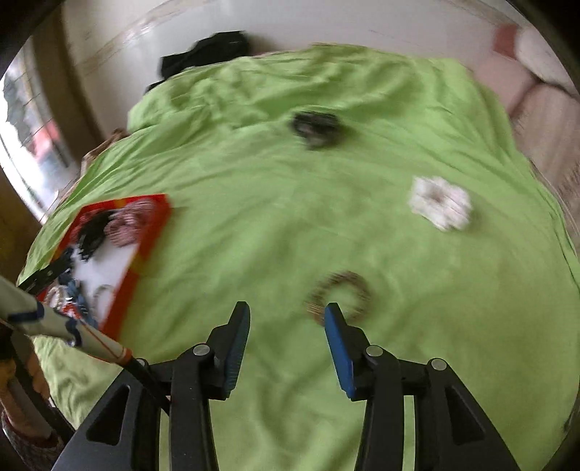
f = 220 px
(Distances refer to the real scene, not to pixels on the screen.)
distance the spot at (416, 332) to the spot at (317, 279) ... 114 mm
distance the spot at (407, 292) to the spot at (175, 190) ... 383 mm
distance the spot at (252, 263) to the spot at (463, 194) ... 278 mm
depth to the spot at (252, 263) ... 242 mm
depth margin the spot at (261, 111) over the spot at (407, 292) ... 243 mm
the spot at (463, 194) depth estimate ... 210 mm
